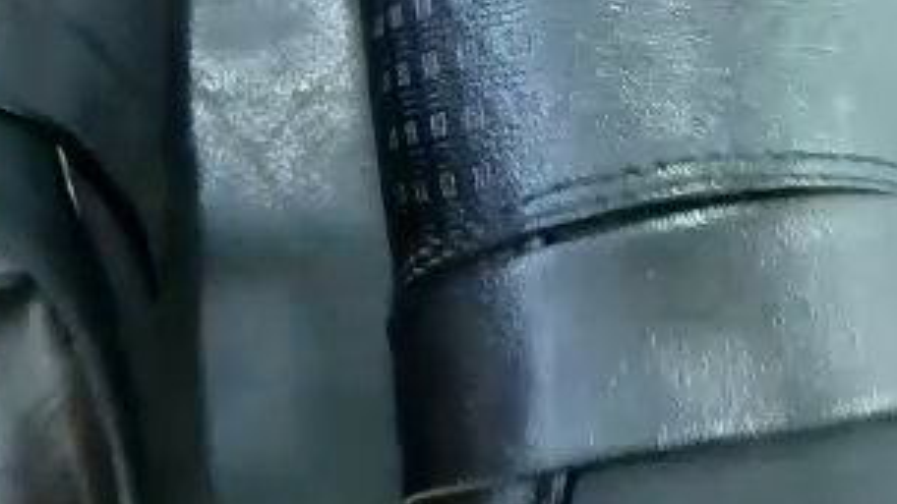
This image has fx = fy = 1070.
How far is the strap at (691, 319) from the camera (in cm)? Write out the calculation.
True size ~ 1.9 cm
Opposite edges: (674, 215), (713, 444)
Apparent size = sqrt((713 - 674)**2 + (444 - 215)**2) = 232 px
Depth = focal length * true size / apparent size = 1070 * 1.9 / 232 = 8.8 cm
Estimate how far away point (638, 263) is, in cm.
8.8
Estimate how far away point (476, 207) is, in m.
0.09
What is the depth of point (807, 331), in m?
0.09
